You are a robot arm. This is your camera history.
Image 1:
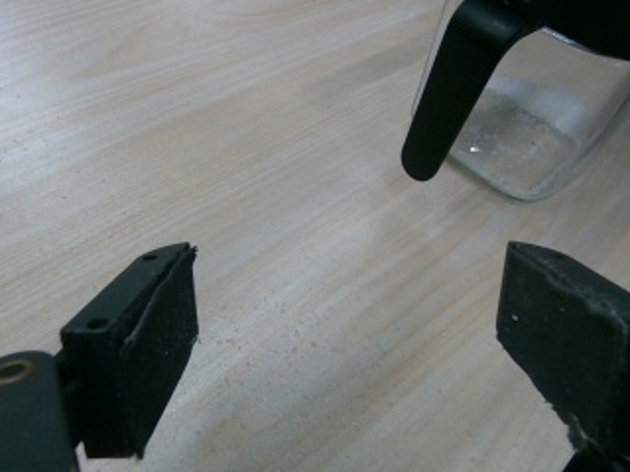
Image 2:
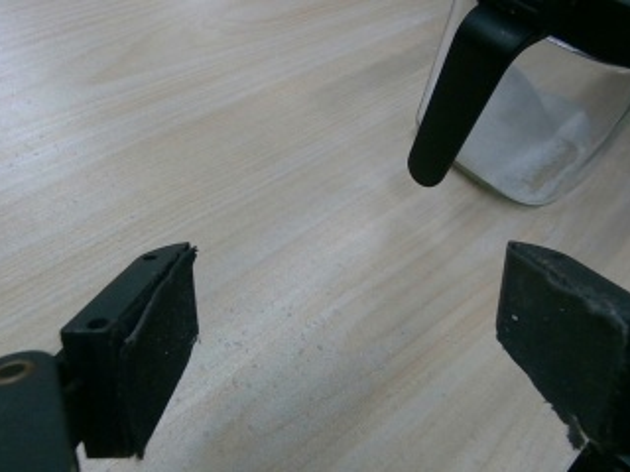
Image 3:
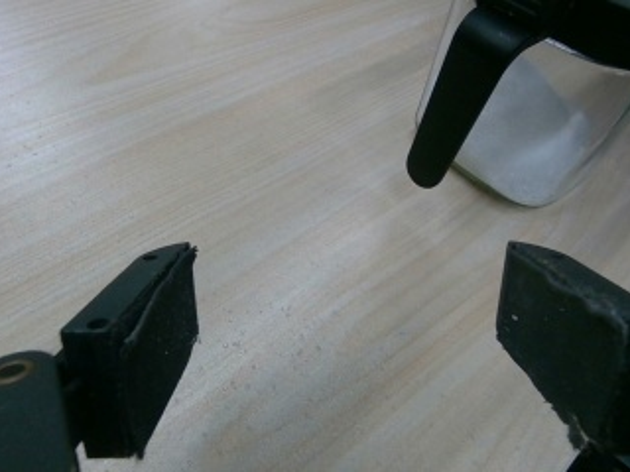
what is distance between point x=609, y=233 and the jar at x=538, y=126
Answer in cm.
~6.3cm
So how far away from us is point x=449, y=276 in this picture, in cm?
~15.4cm
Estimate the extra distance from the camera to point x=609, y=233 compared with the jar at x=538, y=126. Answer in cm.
~2.7cm
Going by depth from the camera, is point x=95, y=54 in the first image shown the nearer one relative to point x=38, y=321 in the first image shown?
no
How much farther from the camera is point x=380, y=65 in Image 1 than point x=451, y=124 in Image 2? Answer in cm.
9.1cm
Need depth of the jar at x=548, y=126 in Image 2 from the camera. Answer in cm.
~14.5cm
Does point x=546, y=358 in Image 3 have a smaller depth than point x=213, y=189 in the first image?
yes
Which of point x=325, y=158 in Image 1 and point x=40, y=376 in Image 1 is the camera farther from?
point x=325, y=158 in Image 1
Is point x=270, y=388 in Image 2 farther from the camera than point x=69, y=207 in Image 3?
no
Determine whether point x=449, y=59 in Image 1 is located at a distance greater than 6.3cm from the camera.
yes
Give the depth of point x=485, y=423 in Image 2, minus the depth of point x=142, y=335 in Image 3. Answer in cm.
5.5cm
